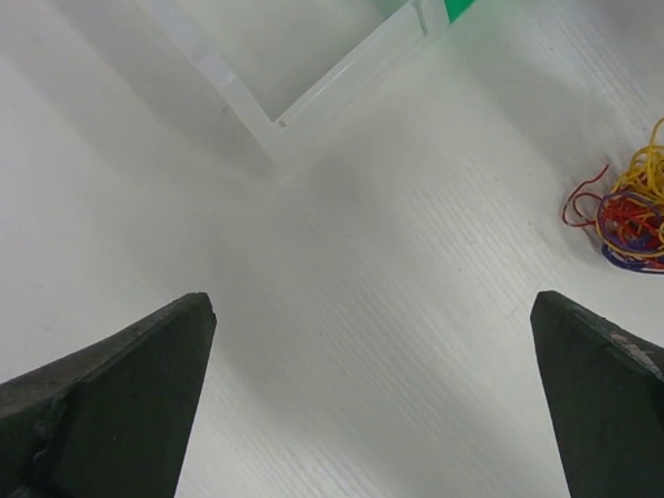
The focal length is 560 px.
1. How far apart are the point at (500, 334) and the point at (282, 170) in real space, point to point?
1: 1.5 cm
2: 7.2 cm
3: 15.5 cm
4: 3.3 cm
3
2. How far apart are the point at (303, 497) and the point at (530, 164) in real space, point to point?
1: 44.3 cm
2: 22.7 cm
2
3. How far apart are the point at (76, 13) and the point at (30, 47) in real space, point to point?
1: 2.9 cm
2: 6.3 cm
1
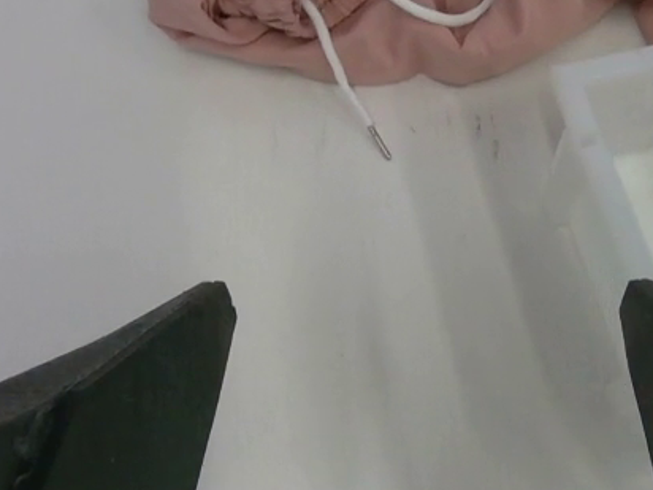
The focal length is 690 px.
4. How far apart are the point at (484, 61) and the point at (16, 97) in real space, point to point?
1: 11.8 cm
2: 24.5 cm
2
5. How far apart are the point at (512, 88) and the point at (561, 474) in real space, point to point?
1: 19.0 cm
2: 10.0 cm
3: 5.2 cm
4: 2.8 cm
1
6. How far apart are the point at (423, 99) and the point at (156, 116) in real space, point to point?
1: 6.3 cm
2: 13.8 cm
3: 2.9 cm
2
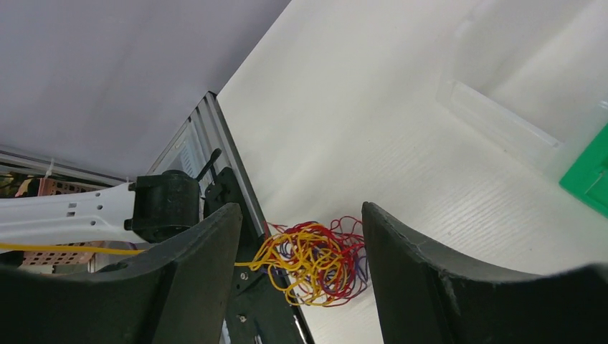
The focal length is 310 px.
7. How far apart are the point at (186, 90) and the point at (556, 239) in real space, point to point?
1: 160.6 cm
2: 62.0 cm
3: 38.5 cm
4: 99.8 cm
2
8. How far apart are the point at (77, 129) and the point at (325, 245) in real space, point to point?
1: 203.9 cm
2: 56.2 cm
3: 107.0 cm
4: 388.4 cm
2
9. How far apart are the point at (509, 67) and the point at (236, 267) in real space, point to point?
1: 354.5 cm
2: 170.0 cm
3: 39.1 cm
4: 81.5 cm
3
